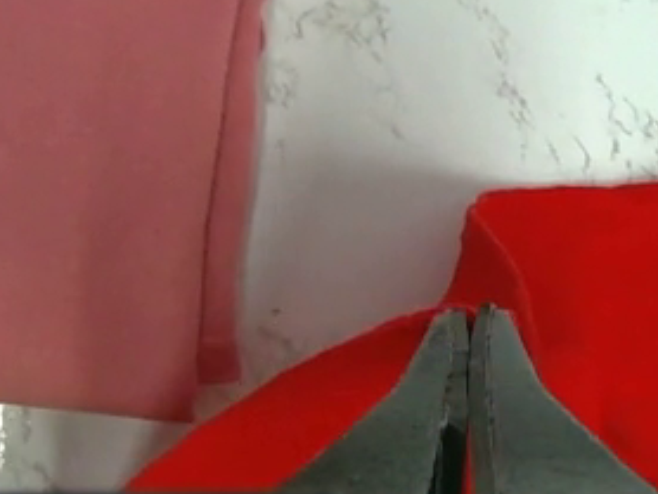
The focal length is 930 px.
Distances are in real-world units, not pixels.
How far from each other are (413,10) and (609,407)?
198mm

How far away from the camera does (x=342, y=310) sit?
0.393m

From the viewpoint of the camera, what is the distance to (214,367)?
0.353 meters

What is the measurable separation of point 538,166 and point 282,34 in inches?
4.99

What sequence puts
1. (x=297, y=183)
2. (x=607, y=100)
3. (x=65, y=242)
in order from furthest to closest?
1. (x=607, y=100)
2. (x=297, y=183)
3. (x=65, y=242)

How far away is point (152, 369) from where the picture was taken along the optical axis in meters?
0.335

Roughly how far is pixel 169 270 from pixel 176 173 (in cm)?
3.4

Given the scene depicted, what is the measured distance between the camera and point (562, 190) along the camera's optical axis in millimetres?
405

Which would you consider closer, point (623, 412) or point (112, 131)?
point (112, 131)

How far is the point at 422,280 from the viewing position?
400 mm

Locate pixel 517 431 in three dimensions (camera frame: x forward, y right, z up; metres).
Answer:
(0.094, 0.019, -0.019)

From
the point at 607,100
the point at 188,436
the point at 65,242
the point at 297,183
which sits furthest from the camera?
the point at 607,100

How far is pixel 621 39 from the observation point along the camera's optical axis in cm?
42.3

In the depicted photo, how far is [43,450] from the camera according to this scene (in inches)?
14.60

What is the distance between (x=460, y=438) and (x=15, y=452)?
1.006 ft

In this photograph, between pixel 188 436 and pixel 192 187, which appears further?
pixel 188 436

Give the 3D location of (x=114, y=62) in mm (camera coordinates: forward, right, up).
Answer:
(331, -72, 64)

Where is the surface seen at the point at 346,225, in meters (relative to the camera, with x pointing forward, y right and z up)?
(0.396, 0.008, 0.009)

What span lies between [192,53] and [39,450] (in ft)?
0.525

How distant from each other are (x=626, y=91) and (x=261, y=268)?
189 millimetres

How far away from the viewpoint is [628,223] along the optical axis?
16.00 inches

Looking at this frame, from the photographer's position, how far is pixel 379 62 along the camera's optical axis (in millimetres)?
402
